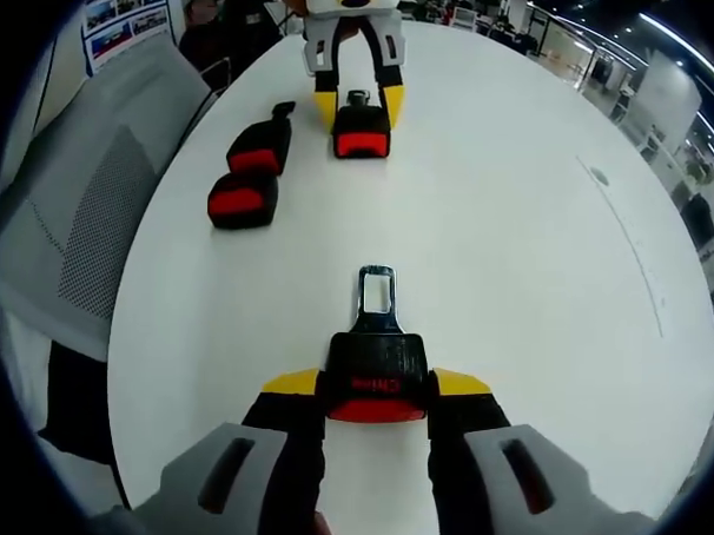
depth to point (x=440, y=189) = 21 cm
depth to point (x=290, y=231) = 18 cm
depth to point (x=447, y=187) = 21 cm
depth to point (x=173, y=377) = 13 cm
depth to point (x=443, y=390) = 9 cm
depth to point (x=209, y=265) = 17 cm
